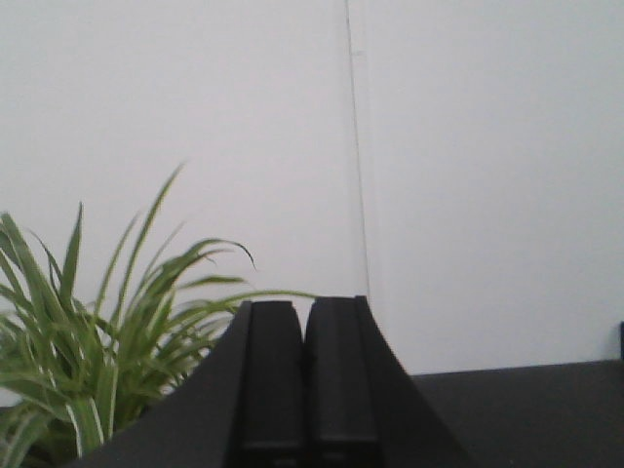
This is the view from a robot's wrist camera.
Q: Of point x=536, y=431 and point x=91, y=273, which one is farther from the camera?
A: point x=91, y=273
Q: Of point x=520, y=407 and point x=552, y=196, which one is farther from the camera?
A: point x=552, y=196
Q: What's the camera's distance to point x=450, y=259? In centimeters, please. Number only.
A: 86.4
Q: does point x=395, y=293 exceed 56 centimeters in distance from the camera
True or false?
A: True.
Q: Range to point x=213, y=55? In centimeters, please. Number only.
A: 83.8
